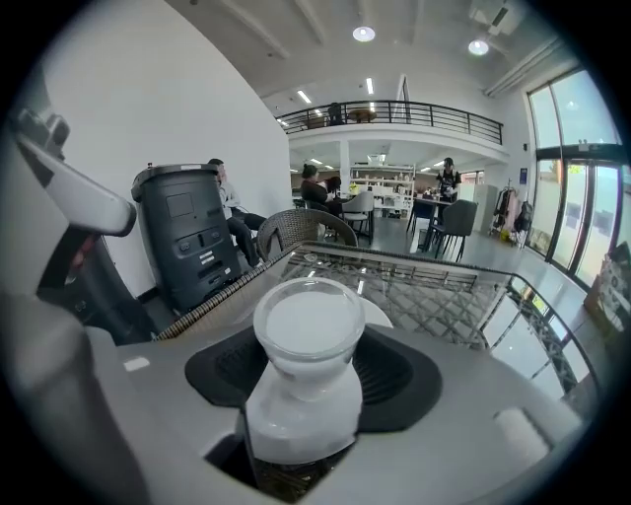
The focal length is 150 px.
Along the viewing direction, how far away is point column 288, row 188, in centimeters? 287.5
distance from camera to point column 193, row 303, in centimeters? 78.1
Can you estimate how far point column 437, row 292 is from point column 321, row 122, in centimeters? 503.9
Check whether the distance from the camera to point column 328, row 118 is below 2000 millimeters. no
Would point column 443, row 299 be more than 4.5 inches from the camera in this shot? yes
